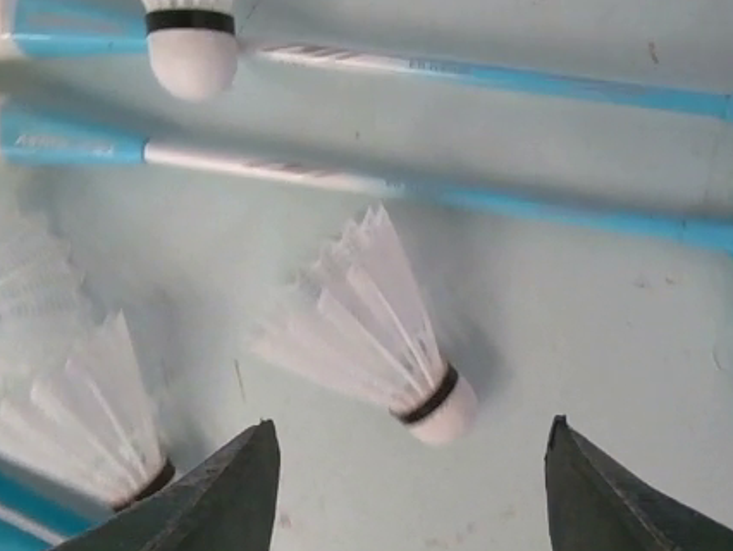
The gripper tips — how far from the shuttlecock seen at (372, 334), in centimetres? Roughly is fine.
8 cm.
